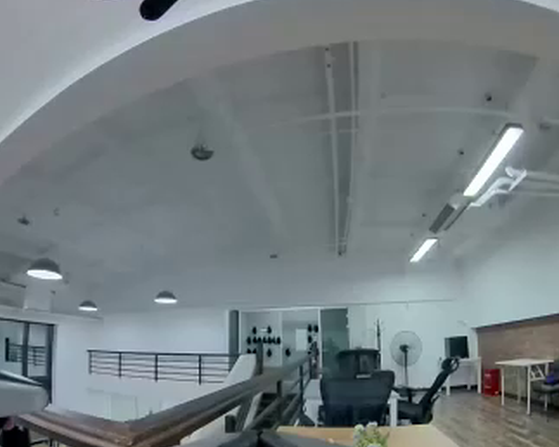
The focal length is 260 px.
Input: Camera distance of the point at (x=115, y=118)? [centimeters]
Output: 258.5 centimeters, roughly.
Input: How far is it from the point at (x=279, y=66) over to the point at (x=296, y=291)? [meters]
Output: I'd say 4.188 meters.
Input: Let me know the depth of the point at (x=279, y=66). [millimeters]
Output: Depth: 2330 millimeters.
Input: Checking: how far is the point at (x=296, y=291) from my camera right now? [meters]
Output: Around 5.391 meters.
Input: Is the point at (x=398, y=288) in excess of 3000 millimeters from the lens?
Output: Yes
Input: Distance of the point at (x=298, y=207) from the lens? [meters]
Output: It's about 4.479 meters away.
